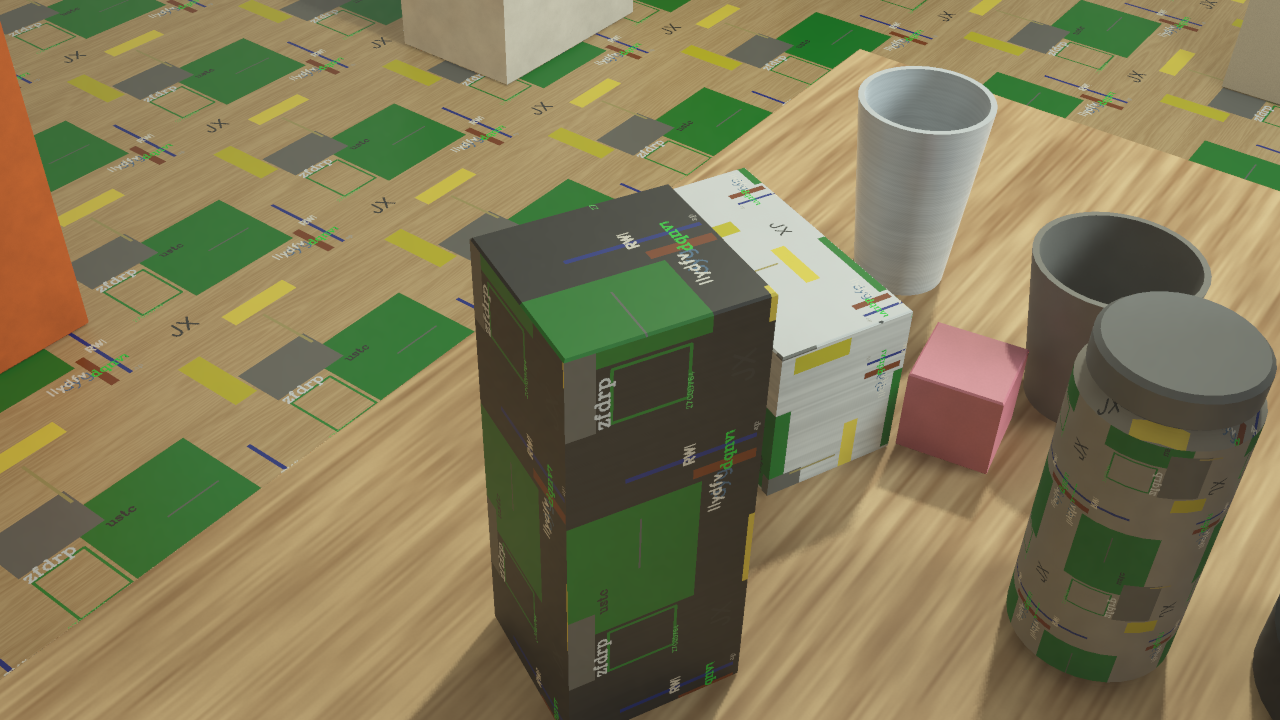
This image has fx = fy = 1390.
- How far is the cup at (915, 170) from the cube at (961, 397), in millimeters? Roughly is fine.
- 124 millimetres
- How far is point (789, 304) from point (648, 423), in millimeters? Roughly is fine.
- 177 millimetres
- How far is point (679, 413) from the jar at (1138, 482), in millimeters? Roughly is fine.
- 159 millimetres
